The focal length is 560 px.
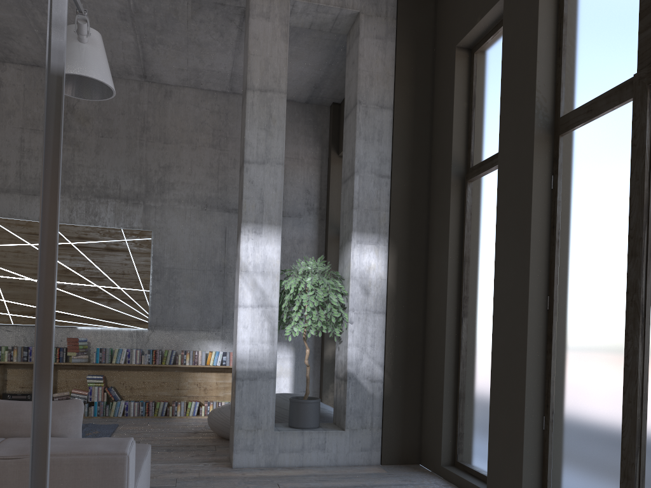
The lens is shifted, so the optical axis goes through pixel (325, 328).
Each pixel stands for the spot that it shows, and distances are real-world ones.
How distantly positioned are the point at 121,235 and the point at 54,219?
684cm

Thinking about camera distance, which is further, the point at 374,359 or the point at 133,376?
the point at 133,376

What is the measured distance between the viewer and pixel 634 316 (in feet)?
11.0

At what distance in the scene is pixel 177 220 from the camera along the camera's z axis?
8.68m

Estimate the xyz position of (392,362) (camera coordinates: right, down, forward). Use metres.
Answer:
(0.71, 0.37, 5.92)

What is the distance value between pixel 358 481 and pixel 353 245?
237 cm

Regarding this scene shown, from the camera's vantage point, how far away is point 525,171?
4283 millimetres

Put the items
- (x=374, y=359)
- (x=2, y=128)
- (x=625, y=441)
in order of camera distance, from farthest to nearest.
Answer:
1. (x=2, y=128)
2. (x=374, y=359)
3. (x=625, y=441)

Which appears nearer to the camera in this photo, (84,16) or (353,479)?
(84,16)

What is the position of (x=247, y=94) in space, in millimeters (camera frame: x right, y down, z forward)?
(-775, -2326, 5548)

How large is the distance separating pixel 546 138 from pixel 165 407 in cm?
640

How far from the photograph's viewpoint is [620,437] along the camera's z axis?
352 centimetres

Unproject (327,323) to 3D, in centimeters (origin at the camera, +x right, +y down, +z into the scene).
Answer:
(2, -5, 603)

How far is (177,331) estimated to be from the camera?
8689 mm

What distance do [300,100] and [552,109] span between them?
18.5ft

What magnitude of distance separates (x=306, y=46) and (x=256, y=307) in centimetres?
394

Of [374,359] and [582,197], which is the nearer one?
[582,197]

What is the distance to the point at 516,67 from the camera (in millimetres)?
4456

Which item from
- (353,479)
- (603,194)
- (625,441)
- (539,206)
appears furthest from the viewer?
(353,479)

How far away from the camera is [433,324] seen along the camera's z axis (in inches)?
228

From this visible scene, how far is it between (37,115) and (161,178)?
1.93 meters

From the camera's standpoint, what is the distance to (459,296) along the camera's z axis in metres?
5.55

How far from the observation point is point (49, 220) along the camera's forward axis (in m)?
2.03
